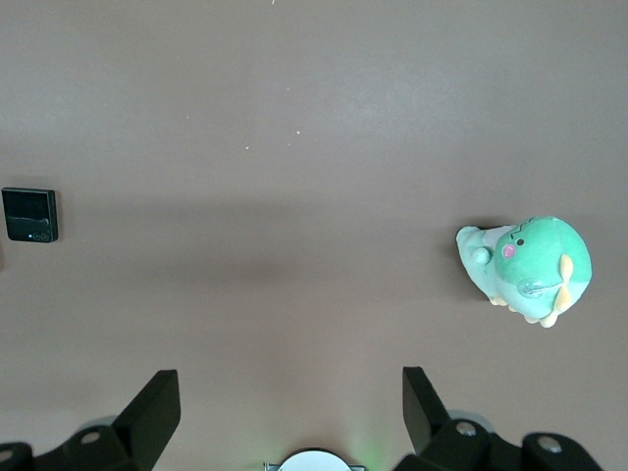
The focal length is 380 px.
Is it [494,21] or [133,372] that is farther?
[133,372]

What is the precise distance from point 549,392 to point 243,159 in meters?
0.654

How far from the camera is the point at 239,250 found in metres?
0.610

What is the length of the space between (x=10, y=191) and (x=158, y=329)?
0.311 meters

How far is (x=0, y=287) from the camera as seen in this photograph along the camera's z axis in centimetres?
63.4

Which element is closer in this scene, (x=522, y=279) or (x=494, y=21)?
(x=522, y=279)

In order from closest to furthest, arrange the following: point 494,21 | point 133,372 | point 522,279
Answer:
point 522,279 < point 494,21 < point 133,372

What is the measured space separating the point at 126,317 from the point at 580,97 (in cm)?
78.9

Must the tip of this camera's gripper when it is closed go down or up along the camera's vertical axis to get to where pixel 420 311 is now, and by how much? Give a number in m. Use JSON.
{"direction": "down", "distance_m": 0.064}

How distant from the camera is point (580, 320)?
2.052 ft

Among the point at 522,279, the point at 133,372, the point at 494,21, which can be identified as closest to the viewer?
the point at 522,279

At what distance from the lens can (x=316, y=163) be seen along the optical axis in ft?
1.888

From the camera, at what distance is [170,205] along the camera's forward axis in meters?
0.595

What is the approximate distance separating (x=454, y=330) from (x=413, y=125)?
13.47 inches

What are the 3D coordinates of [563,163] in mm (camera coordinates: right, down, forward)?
(373, -111, 567)

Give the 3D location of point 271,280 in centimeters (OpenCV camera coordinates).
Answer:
(-7.4, 7.0, 62.0)

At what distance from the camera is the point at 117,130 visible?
1.870ft

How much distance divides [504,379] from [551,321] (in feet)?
0.857

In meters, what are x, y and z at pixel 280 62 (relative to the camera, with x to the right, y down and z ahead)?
(-0.052, -0.251, 0.543)

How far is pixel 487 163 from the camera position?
570 mm

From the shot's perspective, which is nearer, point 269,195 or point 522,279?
point 522,279

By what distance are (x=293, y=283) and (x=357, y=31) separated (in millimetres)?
387

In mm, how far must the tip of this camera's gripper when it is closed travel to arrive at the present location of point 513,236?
389

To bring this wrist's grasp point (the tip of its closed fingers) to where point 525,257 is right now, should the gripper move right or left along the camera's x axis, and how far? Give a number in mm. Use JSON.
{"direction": "right", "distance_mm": 253}

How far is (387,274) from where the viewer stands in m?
0.614

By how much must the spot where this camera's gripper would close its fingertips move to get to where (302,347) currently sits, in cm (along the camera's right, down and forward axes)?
(-1.3, 12.9, 48.4)

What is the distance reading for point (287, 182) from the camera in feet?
1.912
